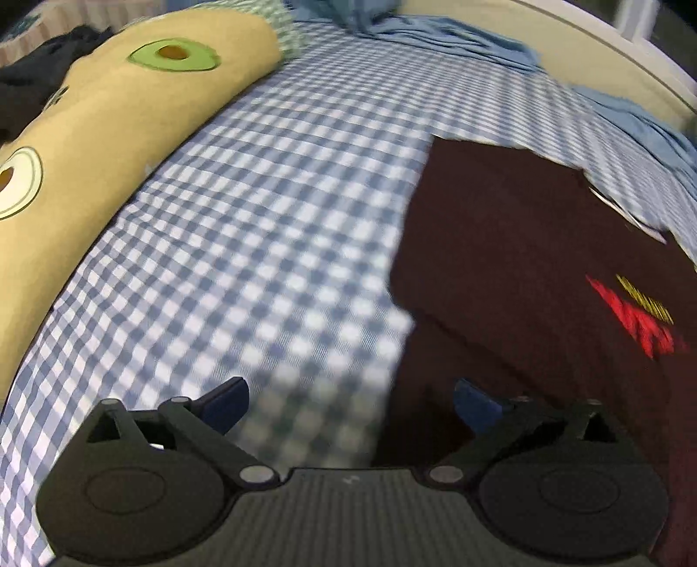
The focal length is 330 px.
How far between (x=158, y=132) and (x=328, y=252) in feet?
0.965

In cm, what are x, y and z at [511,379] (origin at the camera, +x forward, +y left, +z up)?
(22.6, -12.5, -5.9)

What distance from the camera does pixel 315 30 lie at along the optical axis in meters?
0.731

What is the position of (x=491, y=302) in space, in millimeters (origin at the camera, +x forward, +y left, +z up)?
(260, -120, 1)

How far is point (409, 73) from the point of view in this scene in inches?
21.42

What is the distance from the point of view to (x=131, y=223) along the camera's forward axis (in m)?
0.299

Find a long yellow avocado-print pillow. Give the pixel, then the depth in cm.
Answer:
(109, 144), 26.6 cm

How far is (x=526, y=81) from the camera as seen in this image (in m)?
0.634

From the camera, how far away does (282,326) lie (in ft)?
0.822

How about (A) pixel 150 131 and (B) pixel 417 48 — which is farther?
(B) pixel 417 48

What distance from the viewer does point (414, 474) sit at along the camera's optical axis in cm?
6.1

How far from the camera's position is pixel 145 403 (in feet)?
0.685

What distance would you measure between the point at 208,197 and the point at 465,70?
26.96 inches

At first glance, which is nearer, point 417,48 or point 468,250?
point 468,250

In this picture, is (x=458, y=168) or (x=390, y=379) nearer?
(x=390, y=379)

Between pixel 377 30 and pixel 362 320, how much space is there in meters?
0.927

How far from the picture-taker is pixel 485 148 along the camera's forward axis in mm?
379

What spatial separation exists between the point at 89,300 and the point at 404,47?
35.31 inches
